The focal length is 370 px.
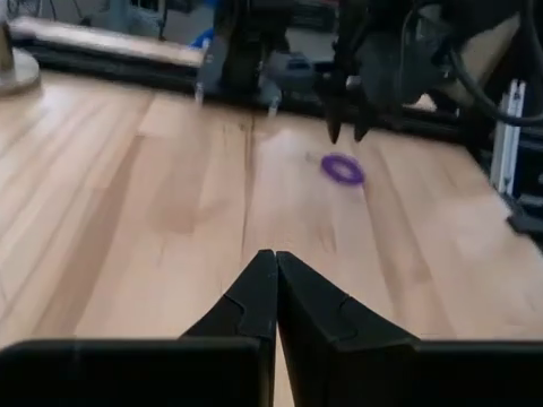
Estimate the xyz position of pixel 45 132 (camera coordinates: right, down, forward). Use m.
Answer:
(-0.257, -0.080, 0.395)

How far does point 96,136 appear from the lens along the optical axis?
0.412 metres

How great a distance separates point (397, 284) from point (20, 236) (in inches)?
13.01

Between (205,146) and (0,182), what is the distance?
0.216 metres

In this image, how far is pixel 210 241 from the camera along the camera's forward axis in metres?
0.330

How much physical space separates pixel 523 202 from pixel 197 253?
22.61 inches

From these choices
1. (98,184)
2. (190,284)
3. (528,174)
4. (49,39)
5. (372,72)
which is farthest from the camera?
(528,174)

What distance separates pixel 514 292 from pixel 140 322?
1.134 feet

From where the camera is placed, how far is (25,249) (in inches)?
11.01

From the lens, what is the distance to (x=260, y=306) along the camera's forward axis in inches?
2.76

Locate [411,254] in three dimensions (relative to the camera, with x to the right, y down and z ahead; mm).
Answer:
(138, 52, 376)

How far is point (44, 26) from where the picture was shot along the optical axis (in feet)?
1.915

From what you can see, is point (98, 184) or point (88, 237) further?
point (98, 184)

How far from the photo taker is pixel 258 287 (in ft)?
0.259

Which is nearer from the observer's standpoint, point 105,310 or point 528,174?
point 105,310

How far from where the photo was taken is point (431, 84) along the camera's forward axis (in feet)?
1.005

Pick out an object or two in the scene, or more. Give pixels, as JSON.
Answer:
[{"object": "band", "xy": [342, 170]}]

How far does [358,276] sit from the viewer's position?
1.112ft
